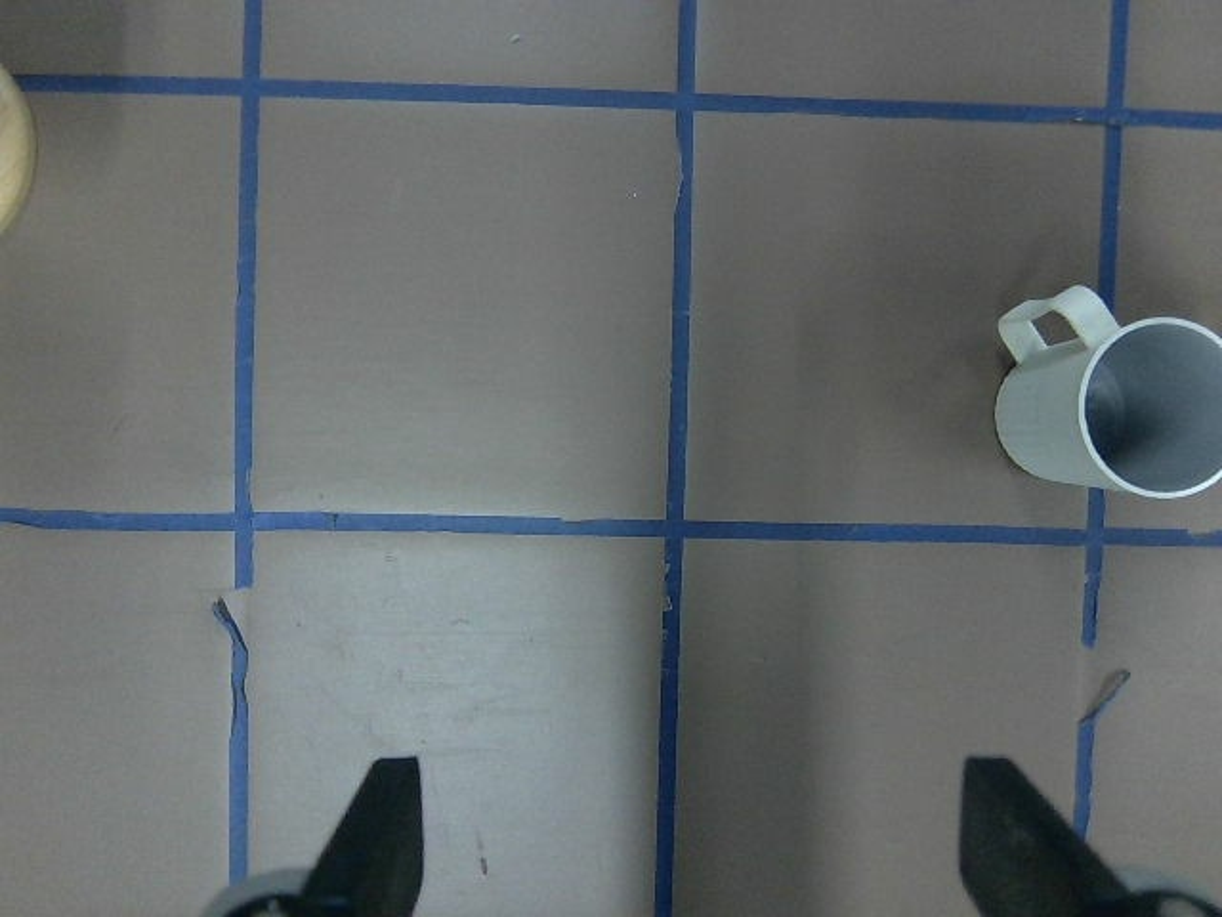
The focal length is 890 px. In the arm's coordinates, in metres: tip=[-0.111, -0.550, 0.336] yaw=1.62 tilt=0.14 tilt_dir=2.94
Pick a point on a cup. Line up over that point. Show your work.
Cup: pixel (1114, 409)
Where the gripper would land: (624, 576)
Offset right in the picture ≈ 0.279 m
Offset up in the picture ≈ 0.089 m
Picture right, in the arm's axes = (cos(yaw), sin(yaw)) = (cos(1.62), sin(1.62)) = (-0.049, 0.999)
Picture up, in the arm's axes = (-sin(yaw), cos(yaw)) = (-0.999, -0.049)
Move = offset right × picture right + offset up × picture up = 0.279 × (-0.049, 0.999) + 0.089 × (-0.999, -0.049) = (-0.103, 0.274) m
Goal = tip + move = (-0.111, -0.550) + (-0.103, 0.274) = (-0.214, -0.276) m
Length of the move = √((-0.103)² + 0.274²) = 0.293 m
Already lined up (within 0.02 m)? 0.293 ≥ 0.02, so no
